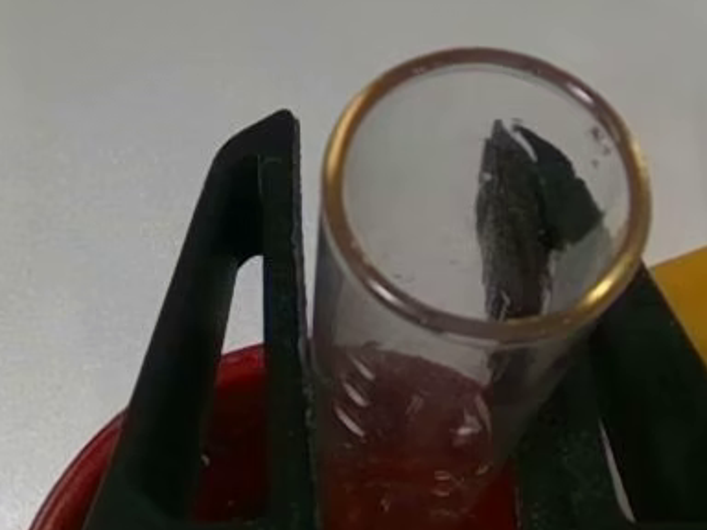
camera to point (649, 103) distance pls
25.3 centimeters
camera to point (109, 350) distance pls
24.2 centimeters
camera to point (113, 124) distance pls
25.4 centimeters
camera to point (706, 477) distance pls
8.8 centimeters
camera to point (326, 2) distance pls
26.0 centimeters
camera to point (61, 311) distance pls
24.4 centimeters
